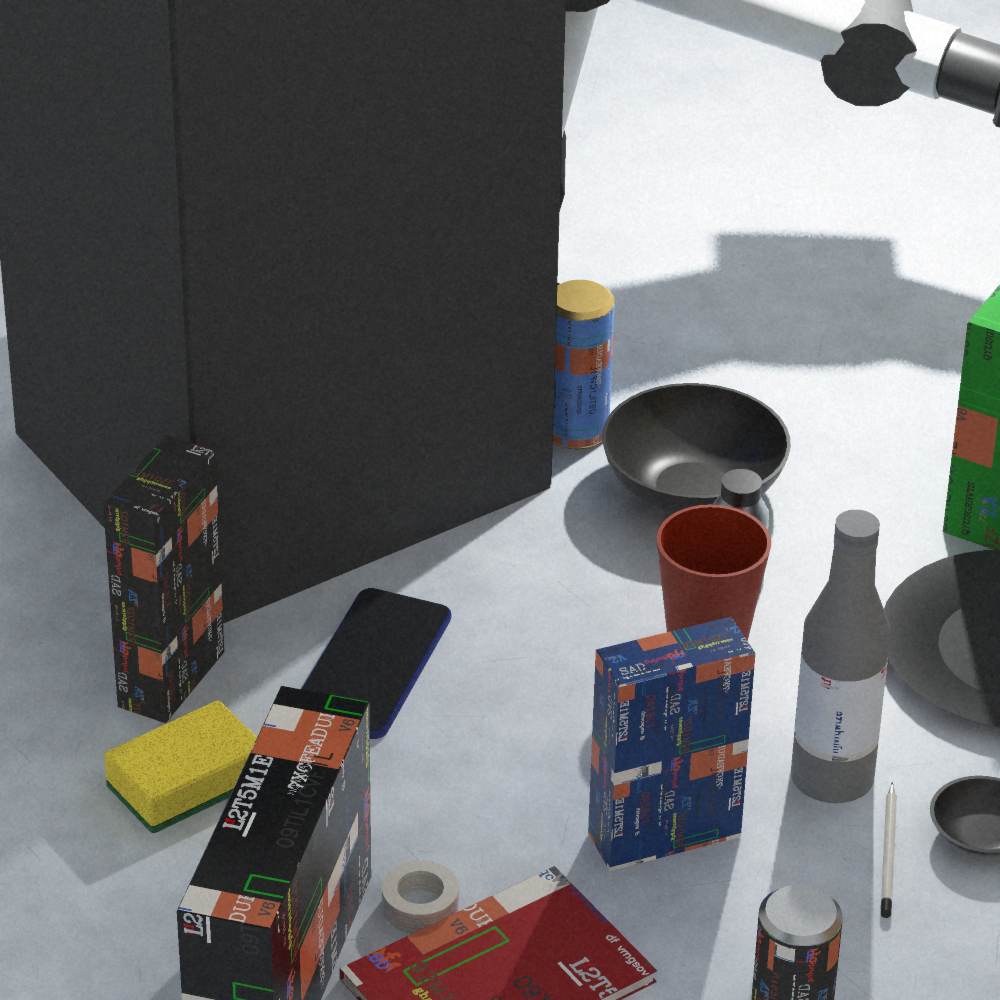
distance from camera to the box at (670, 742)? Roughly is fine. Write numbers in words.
Two hundred thirty-eight centimetres
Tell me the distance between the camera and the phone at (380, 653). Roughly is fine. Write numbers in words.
Two hundred sixty centimetres
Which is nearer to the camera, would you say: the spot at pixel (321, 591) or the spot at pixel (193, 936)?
The spot at pixel (193, 936)
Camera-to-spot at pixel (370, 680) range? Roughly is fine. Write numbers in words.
Two hundred fifty-eight centimetres
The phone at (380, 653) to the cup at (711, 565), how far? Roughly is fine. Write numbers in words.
Twenty-six centimetres
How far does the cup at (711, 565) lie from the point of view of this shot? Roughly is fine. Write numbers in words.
Two hundred sixty-two centimetres
